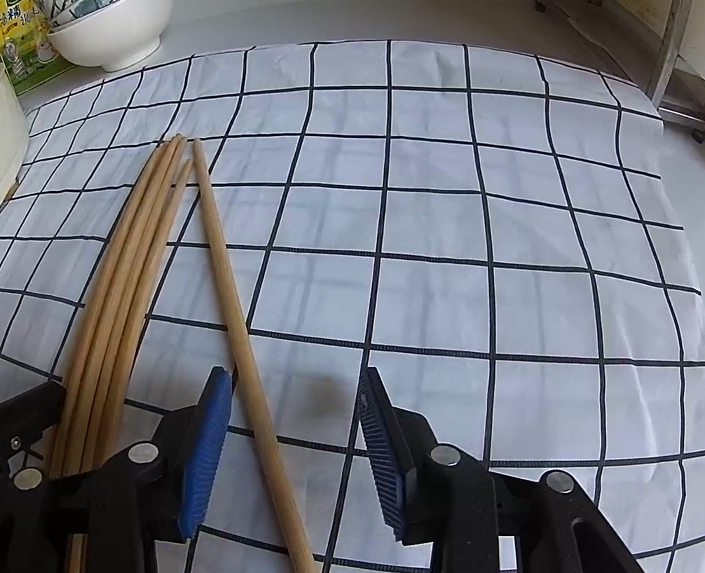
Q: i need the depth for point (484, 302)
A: 5.8 inches
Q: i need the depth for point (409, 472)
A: 2.9 inches
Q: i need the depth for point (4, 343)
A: 5.8 inches
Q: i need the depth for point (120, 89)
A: 9.5 inches
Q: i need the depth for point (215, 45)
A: 11.6 inches
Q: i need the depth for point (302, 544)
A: 4.2 inches
